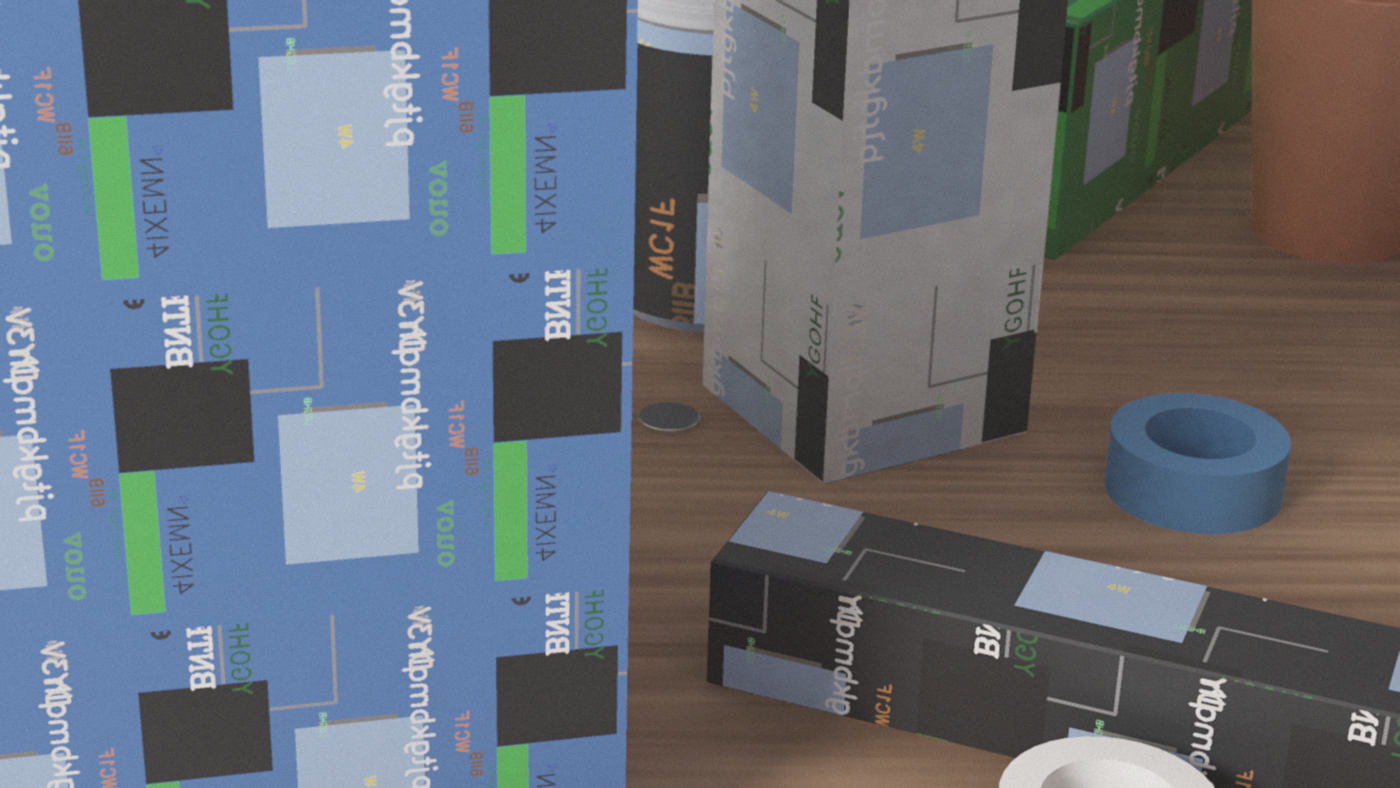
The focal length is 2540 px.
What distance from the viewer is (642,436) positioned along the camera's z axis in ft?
2.52

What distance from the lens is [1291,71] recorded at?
34.38 inches

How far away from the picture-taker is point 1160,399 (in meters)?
0.76

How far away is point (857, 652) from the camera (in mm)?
626

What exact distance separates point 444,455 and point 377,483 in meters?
0.01

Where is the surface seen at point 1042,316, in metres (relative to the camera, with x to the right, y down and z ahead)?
(0.115, -0.026, 0.853)

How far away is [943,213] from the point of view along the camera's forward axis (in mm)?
724

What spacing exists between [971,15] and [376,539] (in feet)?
0.86

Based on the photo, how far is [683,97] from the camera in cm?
79.3

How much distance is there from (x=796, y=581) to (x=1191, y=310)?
286mm

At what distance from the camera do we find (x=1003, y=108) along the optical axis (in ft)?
2.36

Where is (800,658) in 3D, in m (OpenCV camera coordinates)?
(0.025, 0.066, 0.633)

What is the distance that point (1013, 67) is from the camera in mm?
714

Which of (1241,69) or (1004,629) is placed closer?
(1004,629)

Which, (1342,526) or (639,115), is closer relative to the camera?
(1342,526)

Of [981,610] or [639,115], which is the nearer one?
[981,610]

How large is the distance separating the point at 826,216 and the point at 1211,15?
0.31m
